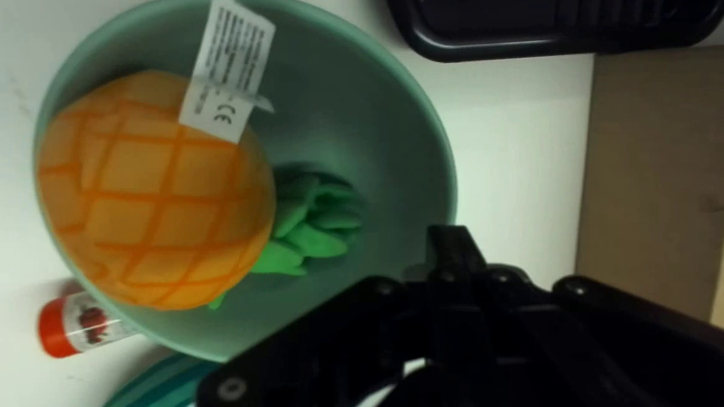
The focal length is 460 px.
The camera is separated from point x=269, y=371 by 9 cm.
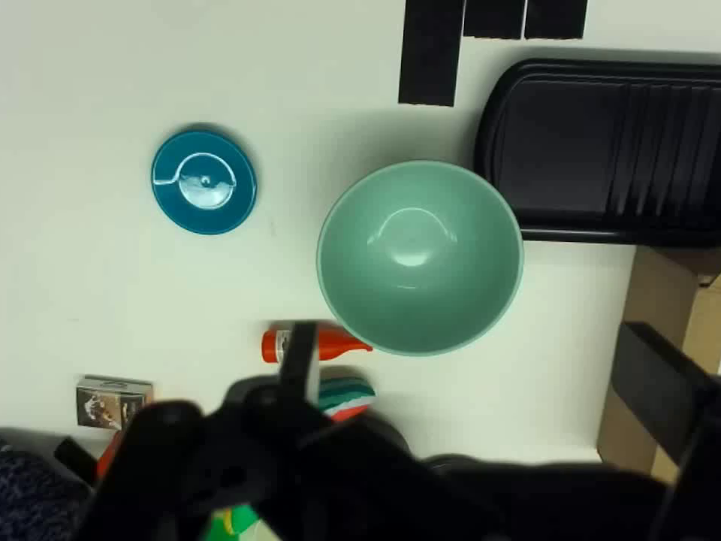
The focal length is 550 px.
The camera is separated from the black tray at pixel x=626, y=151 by 49 cm.
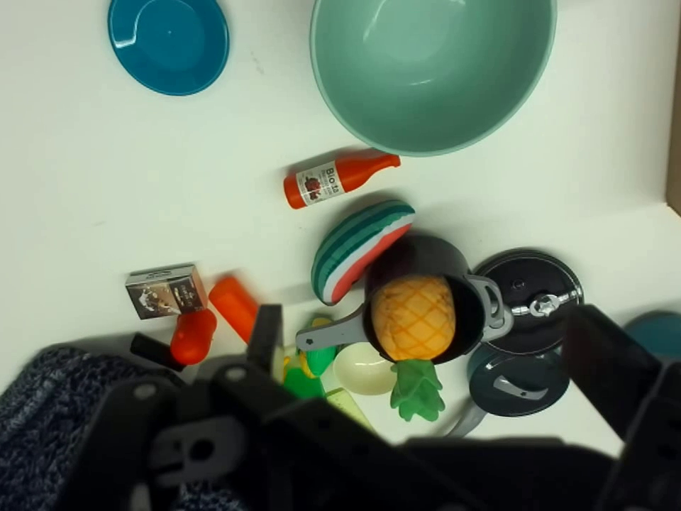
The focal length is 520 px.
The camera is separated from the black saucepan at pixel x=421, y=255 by 50 cm.
